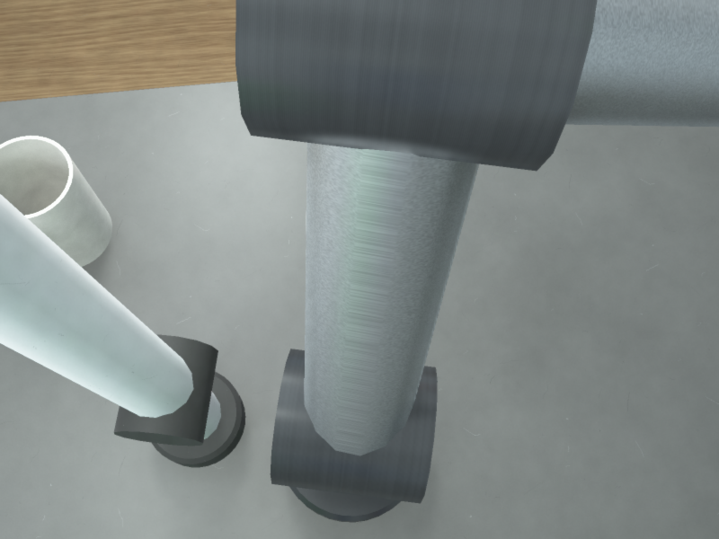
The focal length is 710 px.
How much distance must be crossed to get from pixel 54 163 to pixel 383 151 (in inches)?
19.04

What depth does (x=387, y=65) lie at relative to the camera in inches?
8.22

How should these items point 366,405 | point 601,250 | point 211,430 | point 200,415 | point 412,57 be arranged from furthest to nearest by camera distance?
point 601,250
point 211,430
point 200,415
point 366,405
point 412,57

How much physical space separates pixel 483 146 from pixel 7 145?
0.501m

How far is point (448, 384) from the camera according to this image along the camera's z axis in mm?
648

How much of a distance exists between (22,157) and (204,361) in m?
0.273

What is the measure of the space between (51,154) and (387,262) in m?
0.440

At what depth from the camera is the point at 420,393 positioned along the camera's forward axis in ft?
1.518

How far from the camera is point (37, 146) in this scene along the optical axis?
610mm

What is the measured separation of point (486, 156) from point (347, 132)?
48 millimetres

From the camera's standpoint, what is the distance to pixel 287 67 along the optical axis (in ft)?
0.694

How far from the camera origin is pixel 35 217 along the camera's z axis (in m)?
0.575

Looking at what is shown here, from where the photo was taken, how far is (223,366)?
647 mm

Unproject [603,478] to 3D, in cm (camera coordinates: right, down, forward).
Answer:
(21.4, 18.3, 62.2)

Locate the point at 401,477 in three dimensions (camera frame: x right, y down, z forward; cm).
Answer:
(2.7, 13.3, 45.4)

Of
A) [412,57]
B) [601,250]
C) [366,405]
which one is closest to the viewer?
[412,57]

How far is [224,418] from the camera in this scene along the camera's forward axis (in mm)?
596

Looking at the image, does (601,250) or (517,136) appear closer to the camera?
(517,136)

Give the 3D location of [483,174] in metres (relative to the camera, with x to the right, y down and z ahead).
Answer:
(0.127, -0.097, 0.727)

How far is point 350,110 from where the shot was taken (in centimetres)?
22.2

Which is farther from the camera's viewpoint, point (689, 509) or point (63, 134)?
point (63, 134)

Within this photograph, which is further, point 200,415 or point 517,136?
point 200,415

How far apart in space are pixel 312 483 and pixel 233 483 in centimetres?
16.7
